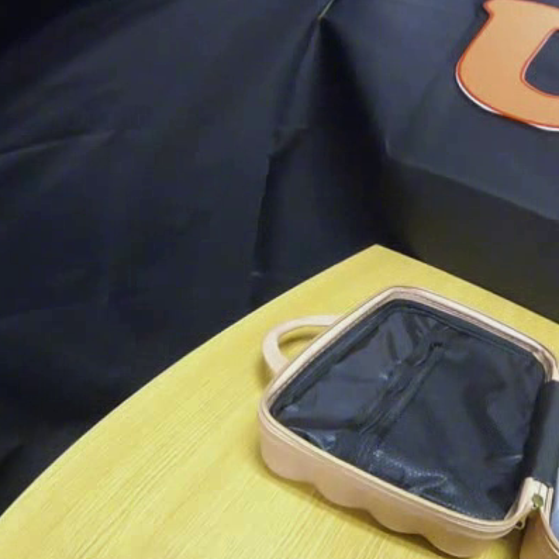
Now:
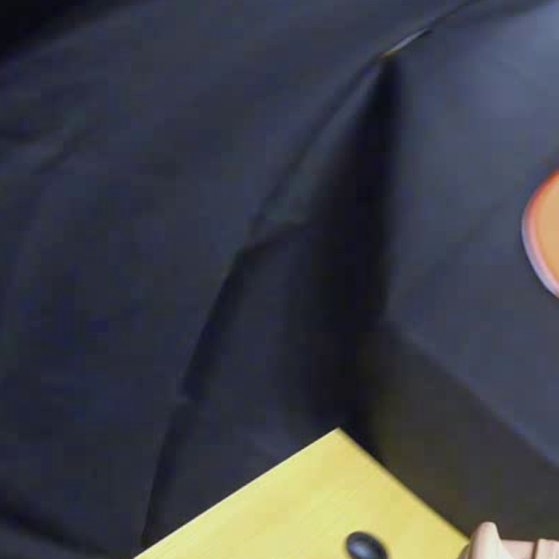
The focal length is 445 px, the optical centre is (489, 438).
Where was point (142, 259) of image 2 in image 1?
[207, 178]
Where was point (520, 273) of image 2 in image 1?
[465, 109]
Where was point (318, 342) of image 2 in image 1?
[349, 193]
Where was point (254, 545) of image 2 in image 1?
[341, 299]
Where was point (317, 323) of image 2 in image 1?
[343, 181]
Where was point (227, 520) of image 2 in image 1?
[320, 290]
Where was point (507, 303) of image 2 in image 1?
[463, 127]
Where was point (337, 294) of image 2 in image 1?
[350, 159]
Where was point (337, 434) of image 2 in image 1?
[373, 249]
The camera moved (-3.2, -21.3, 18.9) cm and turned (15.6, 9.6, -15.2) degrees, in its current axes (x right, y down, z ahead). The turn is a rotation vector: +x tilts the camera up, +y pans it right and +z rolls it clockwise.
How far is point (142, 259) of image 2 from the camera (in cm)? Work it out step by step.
Same point in image 1: (207, 178)
Lens distortion: too large to triangulate
Depth by eye: about 32.3 cm
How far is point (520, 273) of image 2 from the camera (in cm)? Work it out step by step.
Same point in image 1: (465, 109)
Lens distortion: too large to triangulate
Depth by eye: about 41.0 cm
